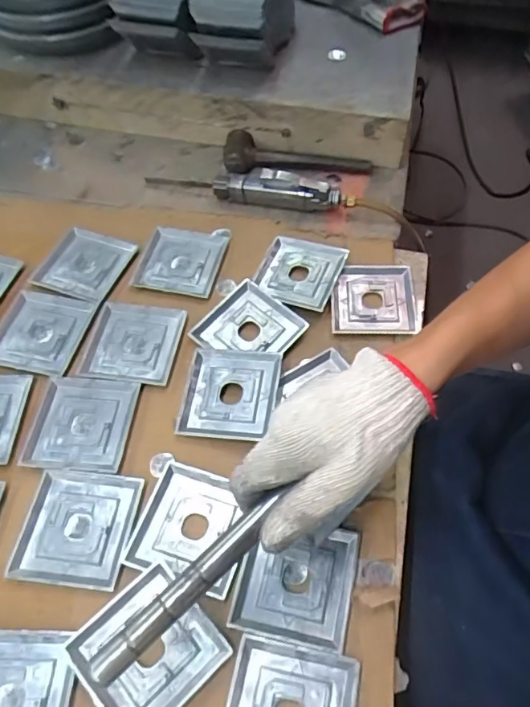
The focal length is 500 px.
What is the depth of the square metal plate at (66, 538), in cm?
42.6
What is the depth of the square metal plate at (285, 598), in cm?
40.7
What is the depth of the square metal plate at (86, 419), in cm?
47.3
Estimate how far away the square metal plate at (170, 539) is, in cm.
42.6
